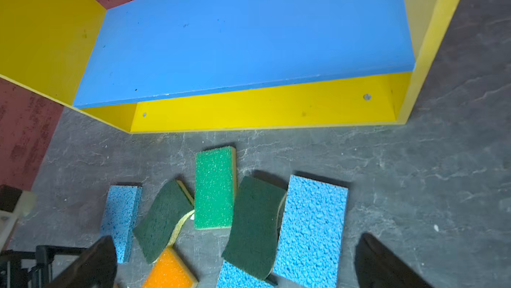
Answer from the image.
### With an aperture of 9 cm, is the gripper wide enough for the light blue sponge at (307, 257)?
A: No B: Yes
B

### Is the scourer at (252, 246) narrow enough to grasp if the fingers open to 10 cm?
A: Yes B: No
A

